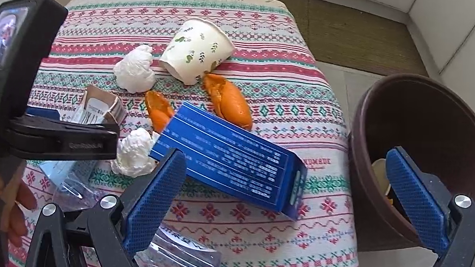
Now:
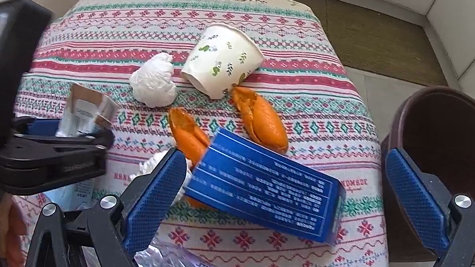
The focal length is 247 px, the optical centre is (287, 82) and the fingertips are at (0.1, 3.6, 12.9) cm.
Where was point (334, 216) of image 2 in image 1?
[292, 189]
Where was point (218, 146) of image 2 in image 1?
[181, 116]
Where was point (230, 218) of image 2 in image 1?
[197, 191]
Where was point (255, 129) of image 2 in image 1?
[222, 110]
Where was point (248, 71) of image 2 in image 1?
[219, 60]
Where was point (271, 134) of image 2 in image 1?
[235, 113]
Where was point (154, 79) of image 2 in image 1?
[134, 66]
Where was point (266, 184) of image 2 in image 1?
[223, 151]
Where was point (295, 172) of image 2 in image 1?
[251, 143]
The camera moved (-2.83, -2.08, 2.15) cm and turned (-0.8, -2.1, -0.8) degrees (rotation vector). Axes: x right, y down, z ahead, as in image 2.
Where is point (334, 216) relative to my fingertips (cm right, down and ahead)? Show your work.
In image 1: (292, 189)
Lens distortion: too large to triangulate
Estimated depth ≈ 17.5 cm
Right of the camera ≈ 3.7 cm
Down from the camera ≈ 10.9 cm
Offset = (right, down, depth) - fingertips = (3.7, 10.9, 17.5) - (0.1, 3.6, 12.9) = (3.6, 7.3, 4.6) cm
Would closing now pinch that exact spot? no
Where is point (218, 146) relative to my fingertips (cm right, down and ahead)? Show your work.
In image 1: (181, 116)
Lens distortion: small
Without the rotation = (181, 116) rotated by (0.8, 2.1, 0.8) degrees = (191, 111)
Parallax in y = 111 - 146 = -35 px
Pixels from centre = 111 - 82 = 29 px
Depth = (focal length · move down - pixels from centre · move ahead) / parallax = (247 · (-2.08) - 29 · 2.15) / (-35) = (-513.76 - 62.35) / (-35) = -576.11 / (-35) = 16.5 cm
Right of the camera ≈ -4.9 cm
Down from the camera ≈ 4.5 cm
Offset = (right, down, depth) - fingertips = (-4.9, 4.5, 16.5) - (0.1, 3.6, 12.9) = (-5.0, 0.9, 3.6) cm
Would closing now pinch that exact spot? no
